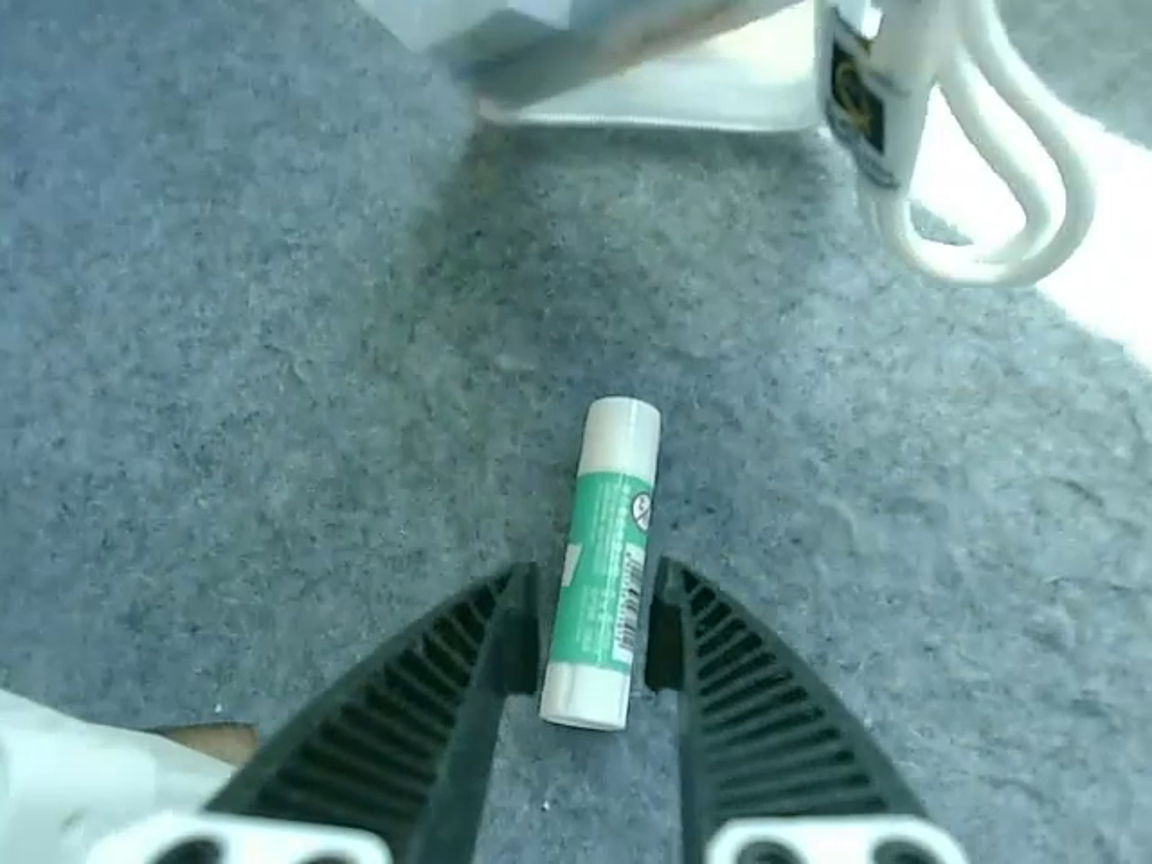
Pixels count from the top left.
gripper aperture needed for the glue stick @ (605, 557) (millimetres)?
20 mm.
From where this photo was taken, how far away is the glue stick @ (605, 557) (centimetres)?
19.3 cm.
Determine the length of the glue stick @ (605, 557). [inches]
3.2 in.
